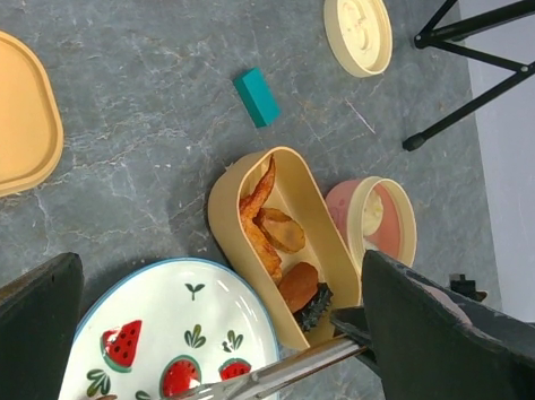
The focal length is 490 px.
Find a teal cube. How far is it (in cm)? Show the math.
Position in the image: (257, 97)
Edge pixels: (243, 71), (271, 123)
Size in pixels = sqrt((271 - 243)^2 + (123 - 71)^2) = 59 px
Actual size ≈ 5.4 cm
Depth = focal length * actual size / size in pixels = 490 * 5.4 / 59 = 44.8 cm
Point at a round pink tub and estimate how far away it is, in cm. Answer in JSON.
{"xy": [373, 222], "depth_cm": 52.1}
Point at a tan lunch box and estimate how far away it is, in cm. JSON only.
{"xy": [333, 240], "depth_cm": 46.7}
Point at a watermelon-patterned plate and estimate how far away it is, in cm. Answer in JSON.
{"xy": [221, 318], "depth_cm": 39.9}
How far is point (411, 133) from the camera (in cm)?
66.8
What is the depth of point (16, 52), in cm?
30.2
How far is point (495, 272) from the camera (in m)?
0.85
